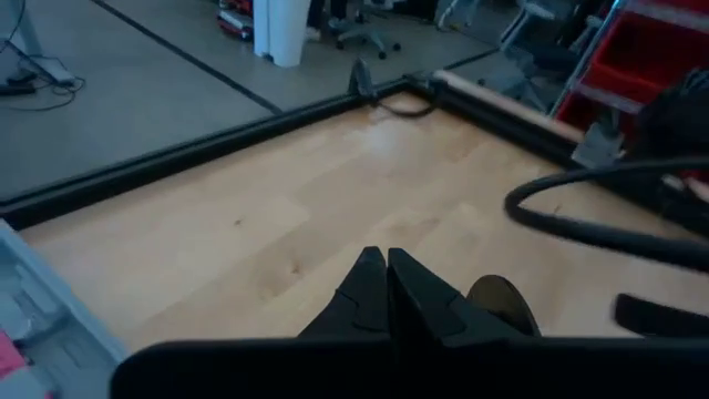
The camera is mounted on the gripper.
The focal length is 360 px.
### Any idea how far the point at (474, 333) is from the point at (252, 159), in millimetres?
Around 362 mm

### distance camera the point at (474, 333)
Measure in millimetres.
Around 59 mm

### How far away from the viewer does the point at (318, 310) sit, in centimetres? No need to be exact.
Around 26 cm

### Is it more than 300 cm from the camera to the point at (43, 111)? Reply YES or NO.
NO

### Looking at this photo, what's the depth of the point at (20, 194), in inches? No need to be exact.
Around 10 in

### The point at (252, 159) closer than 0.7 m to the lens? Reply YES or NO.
YES

